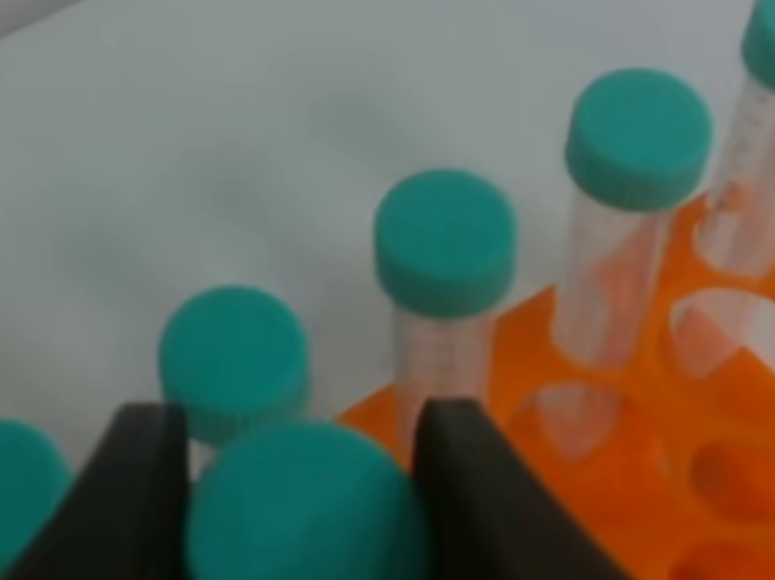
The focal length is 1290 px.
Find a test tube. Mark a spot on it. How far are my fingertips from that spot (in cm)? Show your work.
Where the fingertips would meet: pixel (304, 496), depth ≈ 12.4 cm
Test tube: pixel (305, 542), depth ≈ 10.4 cm
Forward = object depth − fingertip depth = 10.4 − 12.4 = -2.0 cm
Right of the fingertips ≈ -0.1 cm
Down from the fingertips ≈ -0.1 cm
Straight-line distance = √(forward² + right² + down²) = √((-2.0)² + (-0.1)² + (-0.1)²) = 2.0 cm
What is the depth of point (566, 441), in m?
0.288
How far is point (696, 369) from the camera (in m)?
0.284
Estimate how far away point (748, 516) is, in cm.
26.7
